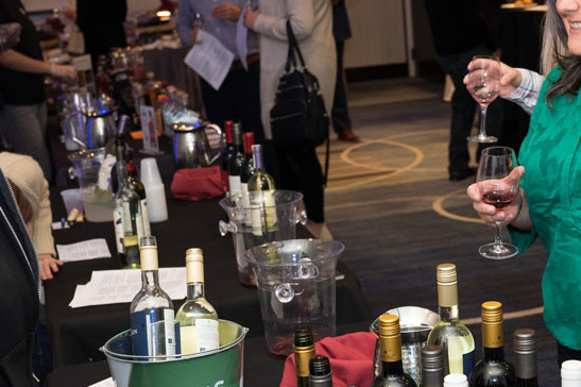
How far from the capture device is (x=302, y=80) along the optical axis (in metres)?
4.92

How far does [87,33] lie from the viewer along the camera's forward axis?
8.17m

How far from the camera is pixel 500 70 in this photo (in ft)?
7.29

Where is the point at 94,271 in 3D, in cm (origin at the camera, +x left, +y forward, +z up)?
(51, 288, -20)

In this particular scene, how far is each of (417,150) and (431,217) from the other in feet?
7.37

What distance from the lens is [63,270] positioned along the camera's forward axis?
9.60 ft

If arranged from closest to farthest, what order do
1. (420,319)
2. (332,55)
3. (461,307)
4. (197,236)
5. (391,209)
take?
1. (420,319)
2. (197,236)
3. (461,307)
4. (332,55)
5. (391,209)

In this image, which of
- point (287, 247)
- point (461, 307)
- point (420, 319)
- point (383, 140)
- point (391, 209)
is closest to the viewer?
point (420, 319)

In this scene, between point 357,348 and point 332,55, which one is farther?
point 332,55

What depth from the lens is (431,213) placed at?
6.42 m

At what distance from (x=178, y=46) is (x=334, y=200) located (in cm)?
217

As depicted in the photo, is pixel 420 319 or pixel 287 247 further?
pixel 287 247

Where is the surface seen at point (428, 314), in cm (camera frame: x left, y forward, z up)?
(-21, 165, -18)

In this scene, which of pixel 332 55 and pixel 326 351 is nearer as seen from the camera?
pixel 326 351

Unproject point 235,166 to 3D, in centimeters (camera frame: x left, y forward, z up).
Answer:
(17, 351, 9)

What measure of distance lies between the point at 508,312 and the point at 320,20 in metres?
1.63

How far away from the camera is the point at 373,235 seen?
19.8 feet

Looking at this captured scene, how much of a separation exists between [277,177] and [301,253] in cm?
309

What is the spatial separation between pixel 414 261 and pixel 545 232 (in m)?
3.53

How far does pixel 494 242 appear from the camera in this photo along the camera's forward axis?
229cm

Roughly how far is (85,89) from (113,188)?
1.30 meters

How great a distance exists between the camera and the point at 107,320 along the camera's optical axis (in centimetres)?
246

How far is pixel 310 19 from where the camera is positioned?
199 inches
